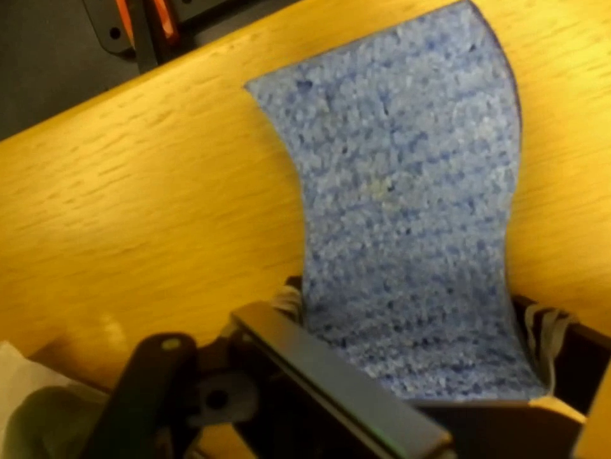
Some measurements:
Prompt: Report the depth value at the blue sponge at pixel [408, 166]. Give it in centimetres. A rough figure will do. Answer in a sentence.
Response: The blue sponge at pixel [408, 166] has a depth from the camera of 13 centimeters.

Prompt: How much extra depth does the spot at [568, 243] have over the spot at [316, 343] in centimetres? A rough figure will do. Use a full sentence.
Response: The distance from the camera to the spot at [568, 243] minus the distance to the spot at [316, 343] comes out to 4 centimeters.

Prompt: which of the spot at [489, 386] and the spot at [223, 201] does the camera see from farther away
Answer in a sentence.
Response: As for the spot at [489, 386] and the spot at [223, 201], the farther away is the spot at [223, 201].

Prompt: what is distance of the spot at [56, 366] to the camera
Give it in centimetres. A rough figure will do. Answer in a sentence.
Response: The range from the camera to the spot at [56, 366] is 19 centimeters.

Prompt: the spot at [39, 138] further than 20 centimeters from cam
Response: No.

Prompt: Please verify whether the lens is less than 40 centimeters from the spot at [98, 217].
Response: Yes.

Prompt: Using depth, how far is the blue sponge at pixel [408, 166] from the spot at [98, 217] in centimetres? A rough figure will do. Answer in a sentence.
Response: From the blue sponge at pixel [408, 166] to the spot at [98, 217] it is 11 centimeters.

